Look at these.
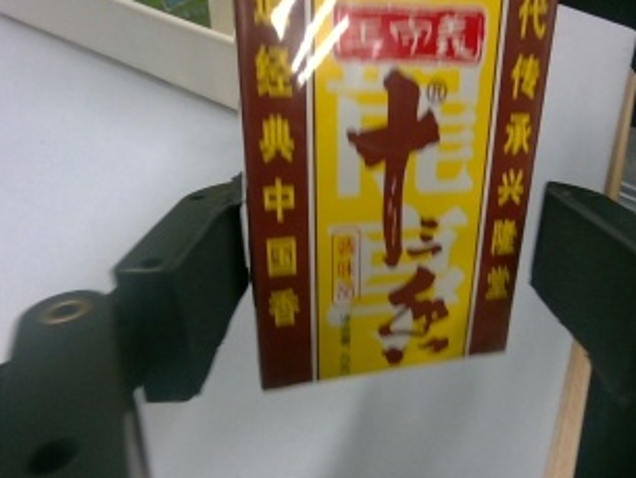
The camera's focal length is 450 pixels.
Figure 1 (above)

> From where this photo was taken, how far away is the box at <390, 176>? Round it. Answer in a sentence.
From where the picture was taken, the box at <390, 176> is about 8 cm away.
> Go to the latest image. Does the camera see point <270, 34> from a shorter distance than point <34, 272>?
Yes
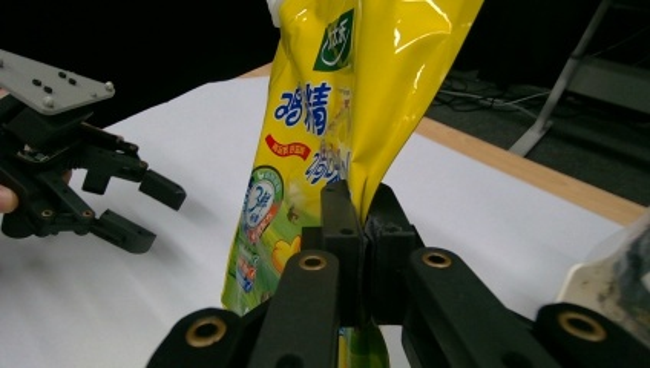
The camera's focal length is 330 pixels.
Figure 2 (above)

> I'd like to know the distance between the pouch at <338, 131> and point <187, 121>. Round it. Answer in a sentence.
Between the pouch at <338, 131> and point <187, 121>, the distance is 42 cm.
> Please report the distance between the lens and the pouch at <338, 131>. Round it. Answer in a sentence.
The depth at the pouch at <338, 131> is 11 cm.
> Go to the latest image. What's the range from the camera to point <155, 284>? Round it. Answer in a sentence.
Point <155, 284> appears at a camera distance of 29 cm.
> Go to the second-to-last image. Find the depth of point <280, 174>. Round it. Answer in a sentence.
Measured from the camera, point <280, 174> is 8 cm away.
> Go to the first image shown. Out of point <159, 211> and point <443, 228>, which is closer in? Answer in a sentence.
Between point <159, 211> and point <443, 228>, the lens is nearest to point <443, 228>.
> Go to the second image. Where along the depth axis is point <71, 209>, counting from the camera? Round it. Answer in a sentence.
From where the picture was taken, point <71, 209> is about 23 cm away.
